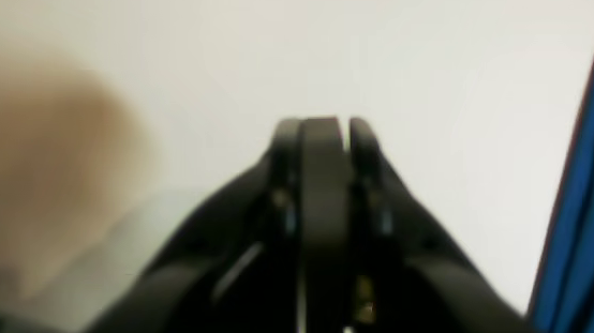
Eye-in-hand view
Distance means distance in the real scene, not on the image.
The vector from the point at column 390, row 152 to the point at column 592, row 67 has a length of 68 mm.
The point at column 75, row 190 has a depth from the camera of 183 mm.
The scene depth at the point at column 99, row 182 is 183 mm.
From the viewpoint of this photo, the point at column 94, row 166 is 183 mm away.
